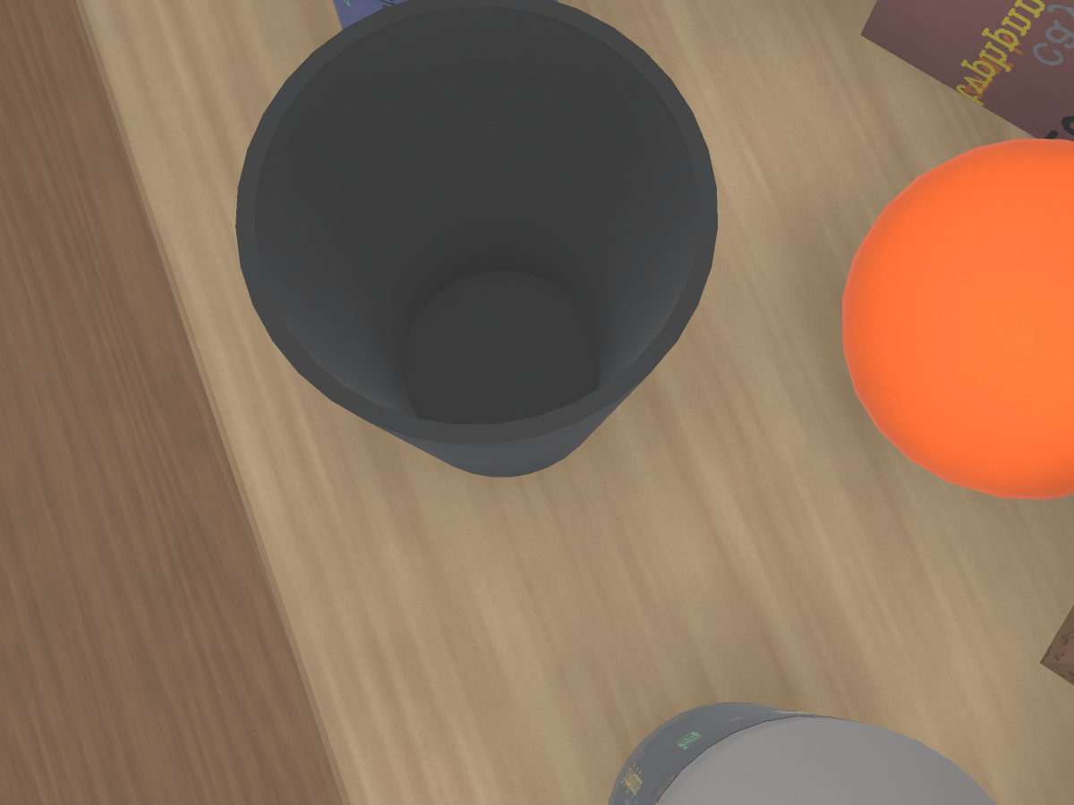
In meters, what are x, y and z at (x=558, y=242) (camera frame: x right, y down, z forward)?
(0.005, -0.036, 0.273)

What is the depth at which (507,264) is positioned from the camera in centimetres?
29.2

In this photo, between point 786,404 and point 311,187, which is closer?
point 311,187

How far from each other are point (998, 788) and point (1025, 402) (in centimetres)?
9.8

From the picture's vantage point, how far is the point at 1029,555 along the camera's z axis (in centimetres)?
28.4

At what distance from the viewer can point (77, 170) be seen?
3.974 feet

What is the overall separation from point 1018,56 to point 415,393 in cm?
16.1

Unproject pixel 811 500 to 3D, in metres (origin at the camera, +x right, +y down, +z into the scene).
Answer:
(0.065, 0.023, 0.287)

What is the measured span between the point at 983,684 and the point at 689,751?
106 mm

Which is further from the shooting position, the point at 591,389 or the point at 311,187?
the point at 591,389

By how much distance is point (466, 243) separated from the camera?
0.279 metres

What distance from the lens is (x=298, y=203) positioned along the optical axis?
0.210m

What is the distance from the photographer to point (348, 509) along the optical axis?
0.944 ft

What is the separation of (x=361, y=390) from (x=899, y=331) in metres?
0.107

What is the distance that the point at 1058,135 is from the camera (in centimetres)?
29.9

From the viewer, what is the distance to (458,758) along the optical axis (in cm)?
27.5

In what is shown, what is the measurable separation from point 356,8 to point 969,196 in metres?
0.132

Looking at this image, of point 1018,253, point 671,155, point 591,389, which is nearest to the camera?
point 671,155

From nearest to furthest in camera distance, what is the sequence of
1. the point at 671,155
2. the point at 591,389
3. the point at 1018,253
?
the point at 671,155, the point at 1018,253, the point at 591,389

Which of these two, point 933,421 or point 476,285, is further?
point 476,285

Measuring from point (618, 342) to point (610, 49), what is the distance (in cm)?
8.0

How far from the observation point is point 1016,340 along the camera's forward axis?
22.6 centimetres

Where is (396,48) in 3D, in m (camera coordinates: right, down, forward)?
(-0.024, -0.060, 0.205)
